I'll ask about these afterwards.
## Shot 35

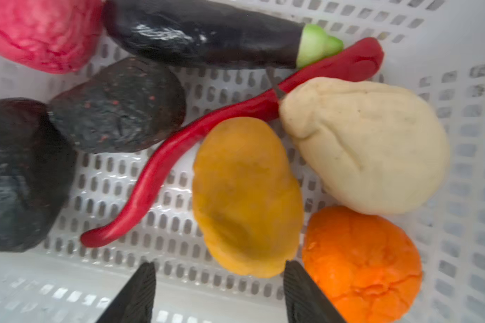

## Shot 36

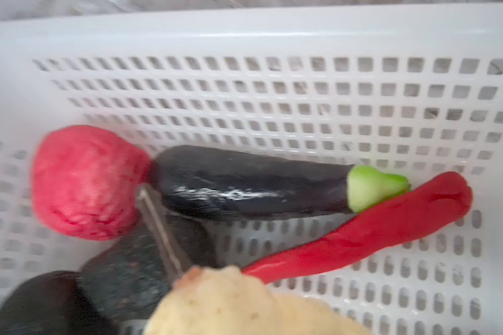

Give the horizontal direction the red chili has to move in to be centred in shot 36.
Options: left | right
left
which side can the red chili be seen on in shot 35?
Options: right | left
right
